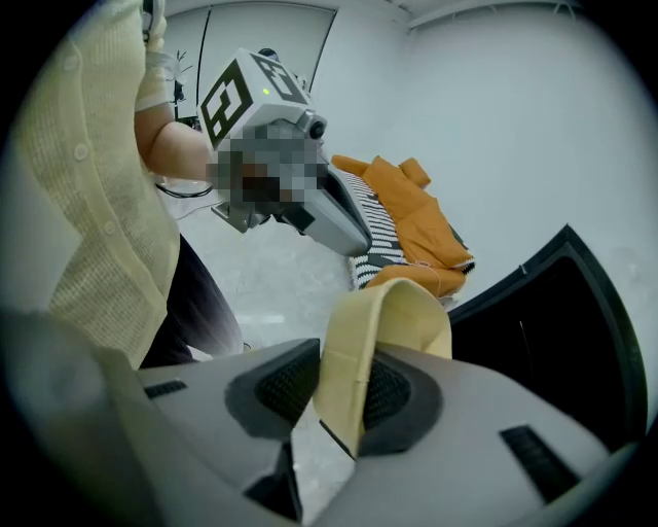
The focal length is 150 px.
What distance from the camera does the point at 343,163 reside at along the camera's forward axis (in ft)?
5.27

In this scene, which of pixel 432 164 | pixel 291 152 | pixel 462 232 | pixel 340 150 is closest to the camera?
pixel 291 152

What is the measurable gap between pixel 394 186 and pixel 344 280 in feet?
3.09

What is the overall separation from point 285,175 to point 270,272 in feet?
3.48

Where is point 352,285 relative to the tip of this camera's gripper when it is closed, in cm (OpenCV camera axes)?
(15.9, 13.1, 109.5)

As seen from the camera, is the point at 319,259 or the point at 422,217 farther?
the point at 319,259

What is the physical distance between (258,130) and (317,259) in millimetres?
1170

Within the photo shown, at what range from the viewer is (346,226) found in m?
0.12

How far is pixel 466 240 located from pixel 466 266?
0.570 ft

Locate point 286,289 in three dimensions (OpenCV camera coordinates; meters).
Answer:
(-0.320, 0.188, 1.025)

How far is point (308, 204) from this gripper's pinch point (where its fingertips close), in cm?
9.6

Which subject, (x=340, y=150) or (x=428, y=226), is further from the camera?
(x=340, y=150)

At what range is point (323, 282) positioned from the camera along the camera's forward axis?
1.14m

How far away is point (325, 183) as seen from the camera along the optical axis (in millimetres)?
148

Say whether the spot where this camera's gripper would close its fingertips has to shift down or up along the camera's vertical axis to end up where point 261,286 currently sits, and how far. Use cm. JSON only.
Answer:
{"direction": "down", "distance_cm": 11.2}

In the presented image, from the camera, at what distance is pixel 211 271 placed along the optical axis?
3.029 feet

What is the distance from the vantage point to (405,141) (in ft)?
4.29

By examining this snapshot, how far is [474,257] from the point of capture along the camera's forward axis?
2.472 feet

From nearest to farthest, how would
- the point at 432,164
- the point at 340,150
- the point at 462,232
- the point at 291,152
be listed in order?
1. the point at 291,152
2. the point at 462,232
3. the point at 432,164
4. the point at 340,150

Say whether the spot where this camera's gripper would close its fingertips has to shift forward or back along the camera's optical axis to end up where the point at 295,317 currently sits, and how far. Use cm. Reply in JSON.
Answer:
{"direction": "forward", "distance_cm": 82.8}

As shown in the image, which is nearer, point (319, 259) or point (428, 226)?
point (428, 226)

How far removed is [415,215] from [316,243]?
0.84 meters

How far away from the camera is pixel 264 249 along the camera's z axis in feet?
3.80

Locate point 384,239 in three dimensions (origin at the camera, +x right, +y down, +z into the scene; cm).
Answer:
(36.1, -16.3, 105.3)

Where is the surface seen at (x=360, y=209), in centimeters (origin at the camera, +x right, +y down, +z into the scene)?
(2.7, -5.2, 14.7)

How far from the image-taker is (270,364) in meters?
0.06

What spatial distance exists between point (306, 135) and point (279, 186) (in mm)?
60
